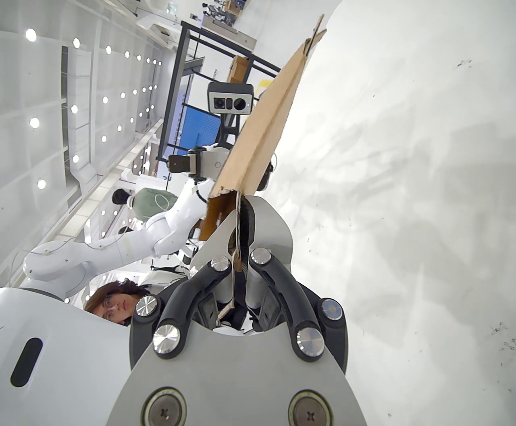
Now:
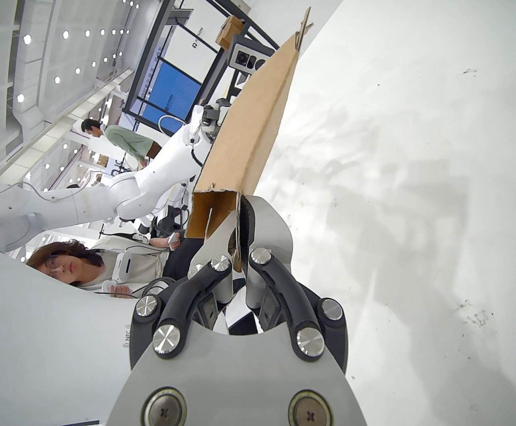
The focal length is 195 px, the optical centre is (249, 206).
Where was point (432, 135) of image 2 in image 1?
[443, 138]
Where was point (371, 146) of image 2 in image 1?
[380, 159]
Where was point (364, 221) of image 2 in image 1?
[385, 242]
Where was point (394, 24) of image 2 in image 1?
[384, 30]
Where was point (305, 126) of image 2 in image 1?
[315, 147]
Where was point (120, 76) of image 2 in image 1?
[154, 126]
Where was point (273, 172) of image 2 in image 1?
[291, 197]
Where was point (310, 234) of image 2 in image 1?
[333, 259]
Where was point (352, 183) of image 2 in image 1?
[368, 201]
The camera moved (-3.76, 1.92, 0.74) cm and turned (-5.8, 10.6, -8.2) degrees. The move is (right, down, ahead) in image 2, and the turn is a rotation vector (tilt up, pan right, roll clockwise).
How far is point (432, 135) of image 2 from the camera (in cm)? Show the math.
Match in image 1: (443, 138)
Lens distortion: too large to triangulate
Depth ≈ 21.5 cm
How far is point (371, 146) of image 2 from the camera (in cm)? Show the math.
Match in image 1: (380, 159)
Lens distortion: too large to triangulate
Depth ≈ 27.7 cm
